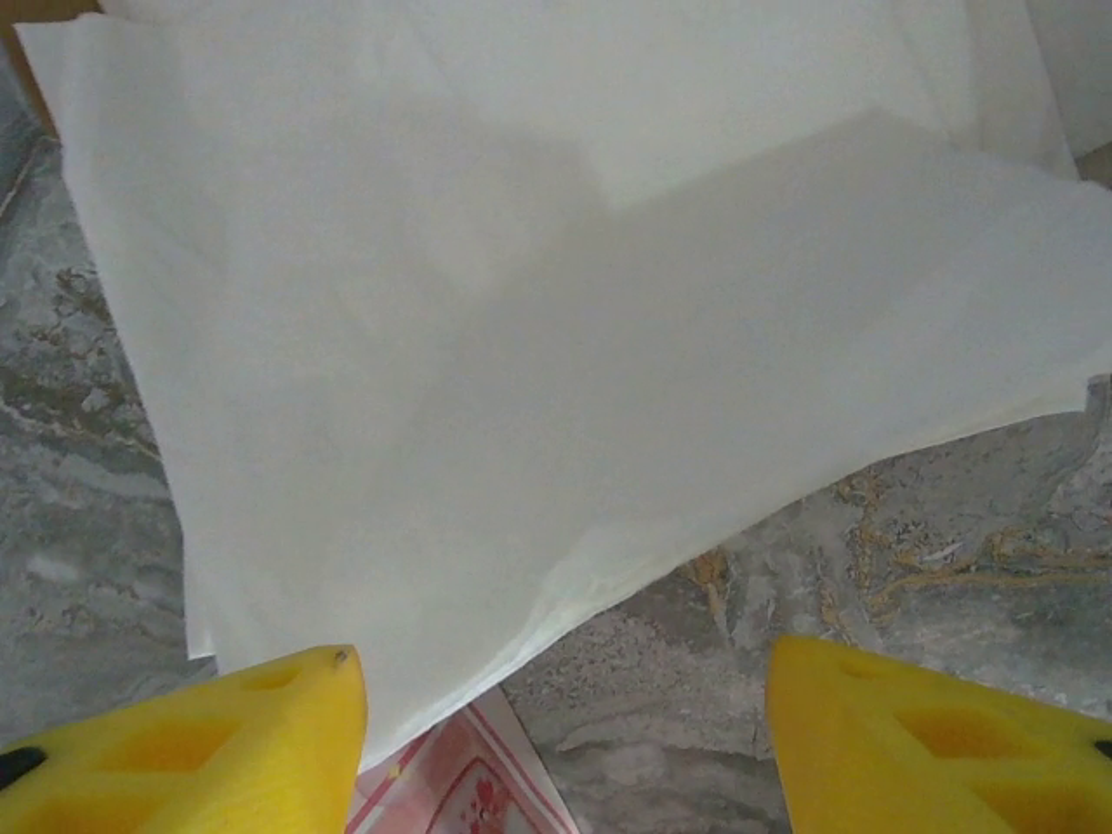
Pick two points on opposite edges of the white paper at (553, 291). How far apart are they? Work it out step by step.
True span ≈ 19.6 cm
Endpoints: (148, 409), (1001, 161)
Span in the image = √((1001 − 148)² + (409 − 161)²) = 888 px
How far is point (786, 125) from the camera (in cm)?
14.2
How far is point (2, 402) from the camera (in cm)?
28.9
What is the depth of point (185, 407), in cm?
16.8
